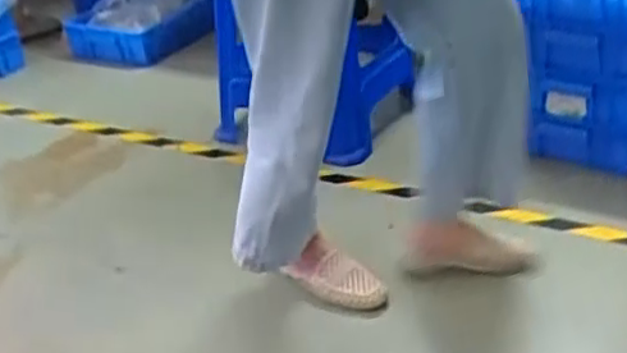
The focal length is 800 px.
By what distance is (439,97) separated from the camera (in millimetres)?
1219

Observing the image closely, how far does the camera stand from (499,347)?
1.308 metres

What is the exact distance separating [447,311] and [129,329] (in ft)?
1.651

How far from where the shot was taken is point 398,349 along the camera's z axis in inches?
50.92

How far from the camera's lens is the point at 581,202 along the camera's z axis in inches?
57.37

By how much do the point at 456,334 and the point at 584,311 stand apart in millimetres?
217

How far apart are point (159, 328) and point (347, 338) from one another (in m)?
0.305

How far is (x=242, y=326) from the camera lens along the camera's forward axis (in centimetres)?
127.4

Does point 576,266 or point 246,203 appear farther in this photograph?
point 576,266

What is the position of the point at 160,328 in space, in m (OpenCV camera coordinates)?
(-0.222, 0.221, 1.189)

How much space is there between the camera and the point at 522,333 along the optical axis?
1304 millimetres

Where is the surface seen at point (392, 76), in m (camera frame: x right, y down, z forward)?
(0.153, -0.195, 1.561)

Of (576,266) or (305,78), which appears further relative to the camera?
(576,266)

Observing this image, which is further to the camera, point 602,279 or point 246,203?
point 602,279

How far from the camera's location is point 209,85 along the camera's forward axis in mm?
2437

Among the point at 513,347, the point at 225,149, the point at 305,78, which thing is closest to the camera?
the point at 305,78

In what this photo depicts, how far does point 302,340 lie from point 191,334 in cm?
17.9

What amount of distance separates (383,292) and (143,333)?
1.258ft

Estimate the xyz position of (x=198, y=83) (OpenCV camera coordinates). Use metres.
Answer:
(-0.332, -0.270, 2.405)

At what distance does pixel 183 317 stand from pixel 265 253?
16.8 centimetres

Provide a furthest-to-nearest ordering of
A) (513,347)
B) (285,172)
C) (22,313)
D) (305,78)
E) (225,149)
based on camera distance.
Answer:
(225,149), (22,313), (513,347), (285,172), (305,78)

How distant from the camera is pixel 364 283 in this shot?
134.4cm

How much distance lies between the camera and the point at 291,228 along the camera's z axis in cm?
124.0
